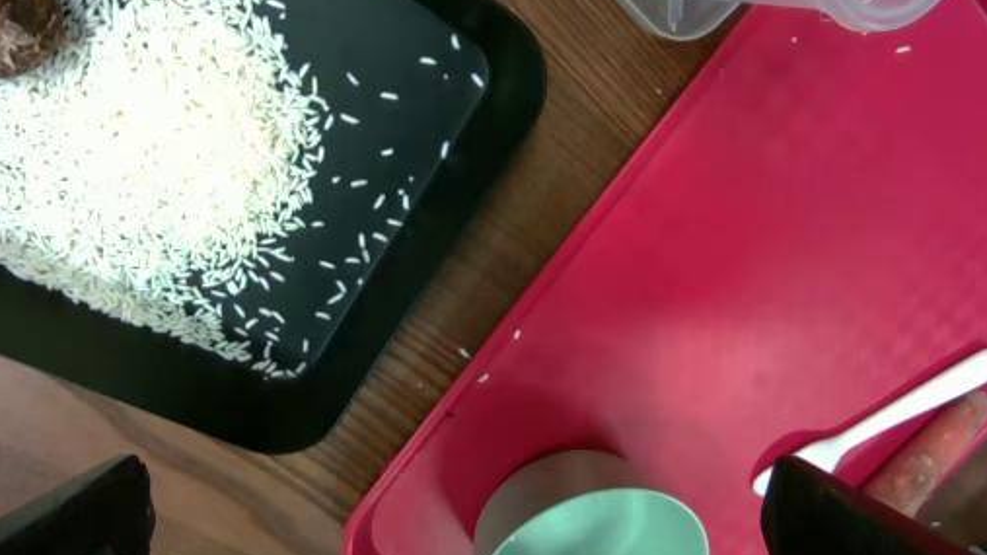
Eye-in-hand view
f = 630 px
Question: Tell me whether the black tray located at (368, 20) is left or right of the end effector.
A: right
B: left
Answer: B

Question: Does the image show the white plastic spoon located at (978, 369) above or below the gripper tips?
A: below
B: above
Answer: B

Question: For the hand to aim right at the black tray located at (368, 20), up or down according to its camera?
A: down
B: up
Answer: B

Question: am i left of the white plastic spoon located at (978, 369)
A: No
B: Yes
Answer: B

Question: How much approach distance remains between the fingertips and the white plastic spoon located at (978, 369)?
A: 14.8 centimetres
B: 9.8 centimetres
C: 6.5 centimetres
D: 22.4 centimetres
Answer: D

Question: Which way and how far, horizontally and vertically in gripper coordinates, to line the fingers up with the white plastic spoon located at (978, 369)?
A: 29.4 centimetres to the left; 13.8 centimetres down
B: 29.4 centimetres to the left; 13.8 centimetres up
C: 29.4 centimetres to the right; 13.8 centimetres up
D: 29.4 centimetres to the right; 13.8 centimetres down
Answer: D

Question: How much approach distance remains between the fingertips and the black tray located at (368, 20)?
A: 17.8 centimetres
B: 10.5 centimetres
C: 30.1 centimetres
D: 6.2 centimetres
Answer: A

